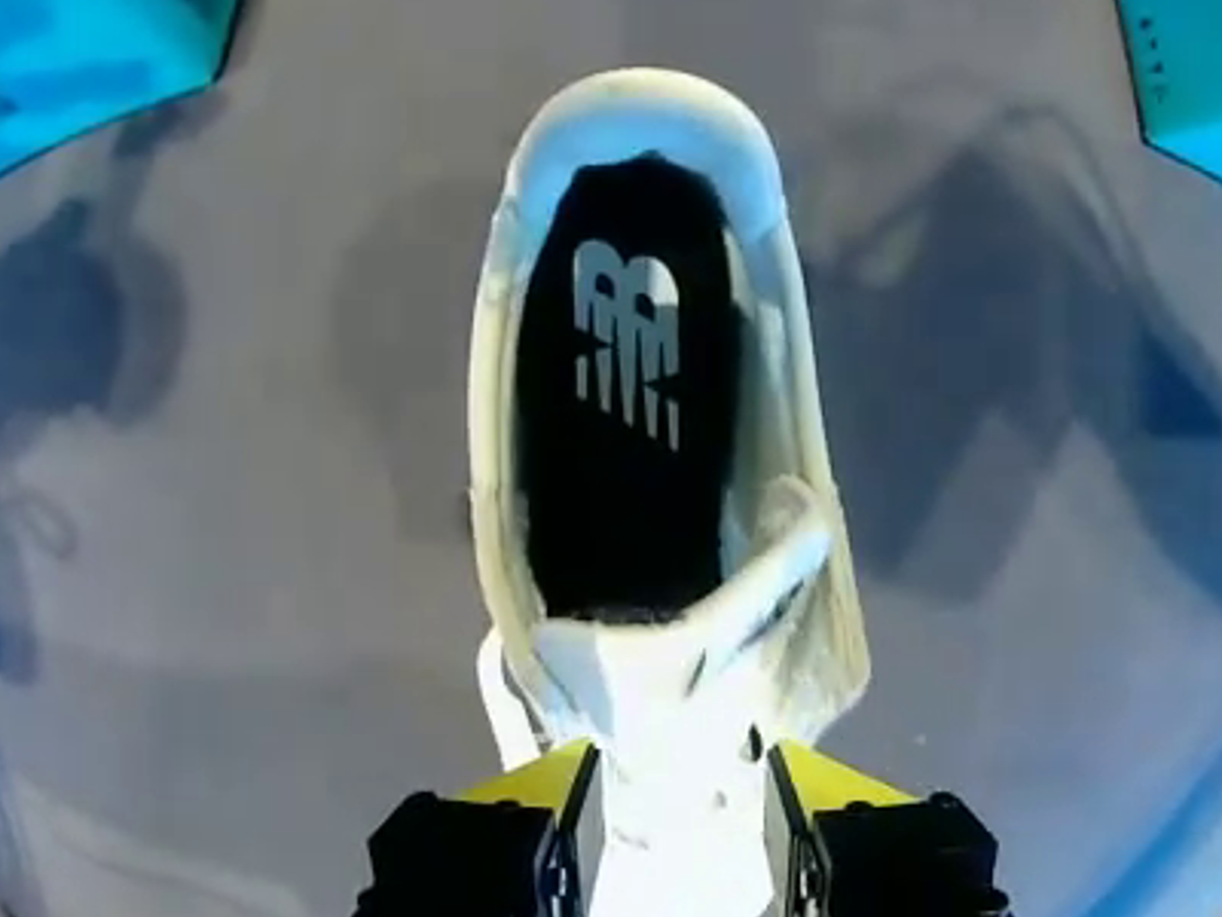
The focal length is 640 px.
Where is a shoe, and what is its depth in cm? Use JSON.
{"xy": [655, 456], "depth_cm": 18.1}
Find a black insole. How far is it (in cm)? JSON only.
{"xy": [627, 349], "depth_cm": 17.1}
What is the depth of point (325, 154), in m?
0.178
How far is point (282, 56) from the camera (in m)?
0.163
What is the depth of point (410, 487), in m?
0.211
